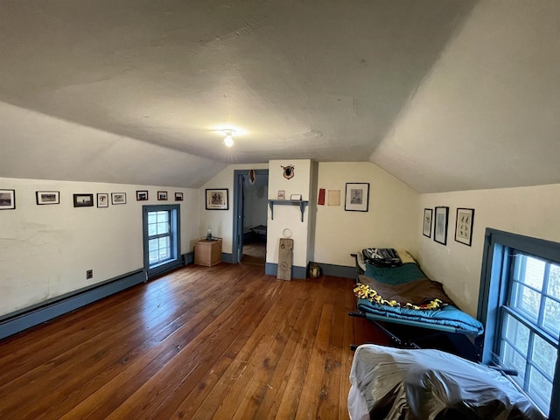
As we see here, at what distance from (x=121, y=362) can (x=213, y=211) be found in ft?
11.5

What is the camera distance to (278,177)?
435 cm

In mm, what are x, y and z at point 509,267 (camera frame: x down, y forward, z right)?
(457, 1851, 1833)

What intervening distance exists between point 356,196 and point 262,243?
3.80m

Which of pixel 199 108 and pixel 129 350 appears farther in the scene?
pixel 129 350

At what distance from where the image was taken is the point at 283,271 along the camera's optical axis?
14.1ft

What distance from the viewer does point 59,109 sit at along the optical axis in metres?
1.85

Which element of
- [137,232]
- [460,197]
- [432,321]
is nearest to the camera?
[432,321]

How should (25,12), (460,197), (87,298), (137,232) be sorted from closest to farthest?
(25,12), (460,197), (87,298), (137,232)

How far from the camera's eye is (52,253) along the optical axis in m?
2.84

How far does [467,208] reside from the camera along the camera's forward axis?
2322 millimetres

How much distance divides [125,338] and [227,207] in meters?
3.11

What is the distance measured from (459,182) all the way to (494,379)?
171 cm

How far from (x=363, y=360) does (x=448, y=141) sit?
1597 millimetres

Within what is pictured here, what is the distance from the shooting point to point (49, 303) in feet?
9.16

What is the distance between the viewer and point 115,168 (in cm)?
321

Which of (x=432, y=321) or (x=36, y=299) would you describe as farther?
(x=36, y=299)

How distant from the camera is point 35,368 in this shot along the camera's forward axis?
6.61 feet

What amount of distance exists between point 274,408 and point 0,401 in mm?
2004

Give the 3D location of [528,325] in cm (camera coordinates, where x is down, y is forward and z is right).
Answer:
(78, 157, 169)

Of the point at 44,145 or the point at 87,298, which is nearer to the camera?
the point at 44,145

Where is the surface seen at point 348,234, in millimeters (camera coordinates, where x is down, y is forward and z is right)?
(476, 4426, 1311)

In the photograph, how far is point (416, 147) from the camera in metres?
2.15
